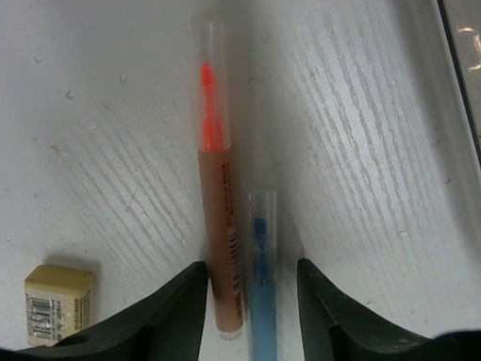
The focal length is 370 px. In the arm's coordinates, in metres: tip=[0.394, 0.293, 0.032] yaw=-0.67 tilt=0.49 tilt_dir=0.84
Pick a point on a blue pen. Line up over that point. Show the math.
Blue pen: at (261, 199)
Where the gripper would land: (251, 268)
Gap right in the picture ~ 0.005 m
Gap up in the picture ~ 0.029 m
Picture right, in the arm's axes = (cos(yaw), sin(yaw)) = (cos(-0.67), sin(-0.67)) = (0.784, -0.621)
Picture up, in the arm's axes = (-sin(yaw), cos(yaw)) = (0.621, 0.784)
Move = gap right * picture right + gap up * picture up = 0.005 * (0.784, -0.621) + 0.029 * (0.621, 0.784) = (0.022, 0.020) m
Goal = tip + move = (0.394, 0.293) + (0.022, 0.020) = (0.416, 0.313) m
Distance to move = sqrt(0.022**2 + 0.020**2) = 0.030 m
Lined up to begin with (within 0.02 m)? 0.030 >= 0.02, so no
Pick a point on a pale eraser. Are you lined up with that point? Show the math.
Pale eraser: at (58, 292)
Where the gripper would land: (251, 268)
Gap right in the picture ~ -0.073 m
Gap up in the picture ~ -0.004 m
Picture right, in the arm's axes = (cos(yaw), sin(yaw)) = (cos(-0.67), sin(-0.67)) = (0.784, -0.621)
Picture up, in the arm's axes = (-sin(yaw), cos(yaw)) = (0.621, 0.784)
Move = gap right * picture right + gap up * picture up = -0.073 * (0.784, -0.621) + (-0.004) * (0.621, 0.784) = (-0.060, 0.042) m
Goal = tip + move = (0.394, 0.293) + (-0.060, 0.042) = (0.334, 0.335) m
Distance to move = sqrt((-0.060)**2 + 0.042**2) = 0.073 m
Lined up (within 0.02 m)? 0.073 >= 0.02, so no
